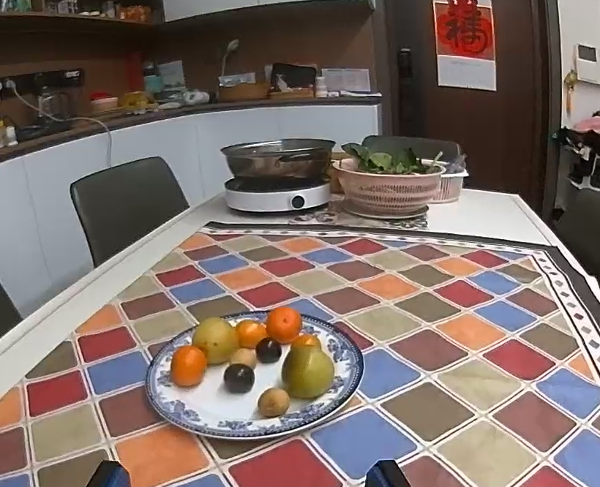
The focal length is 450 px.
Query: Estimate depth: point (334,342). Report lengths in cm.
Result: Around 47.4 centimetres.
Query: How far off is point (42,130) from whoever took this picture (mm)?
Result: 1513 millimetres, roughly.
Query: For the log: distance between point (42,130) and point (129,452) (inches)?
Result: Roughly 62.3 inches in a straight line.
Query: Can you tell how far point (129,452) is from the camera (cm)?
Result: I'd say 33.1 centimetres.
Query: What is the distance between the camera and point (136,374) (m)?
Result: About 0.445 metres from the camera.
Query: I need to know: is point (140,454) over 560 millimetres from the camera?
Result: No
